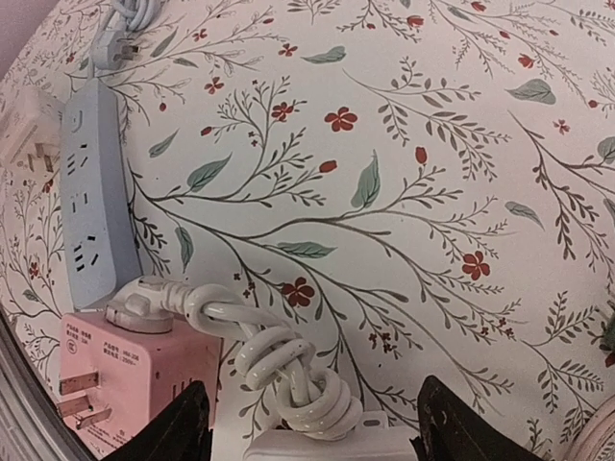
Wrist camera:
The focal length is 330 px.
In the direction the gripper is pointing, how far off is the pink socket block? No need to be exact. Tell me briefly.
1 centimetre along the approach axis.
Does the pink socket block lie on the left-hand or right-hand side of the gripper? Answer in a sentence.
It's left for the pink socket block.
